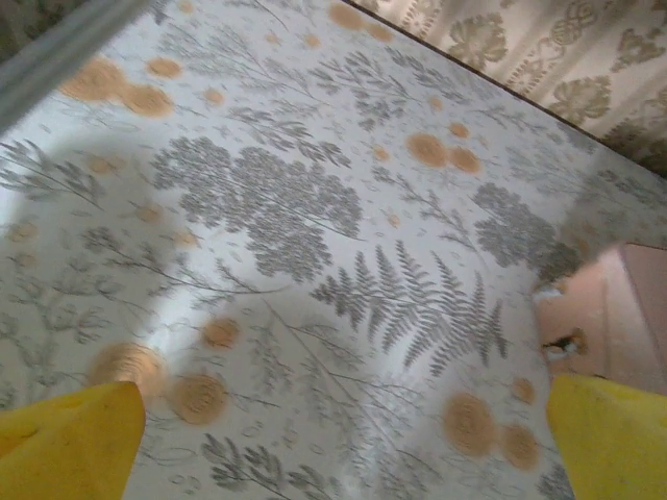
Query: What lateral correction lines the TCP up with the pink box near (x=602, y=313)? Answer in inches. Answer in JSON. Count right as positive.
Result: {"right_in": 7.1}
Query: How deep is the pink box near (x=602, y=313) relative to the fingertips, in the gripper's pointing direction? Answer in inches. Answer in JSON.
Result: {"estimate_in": 6.3}
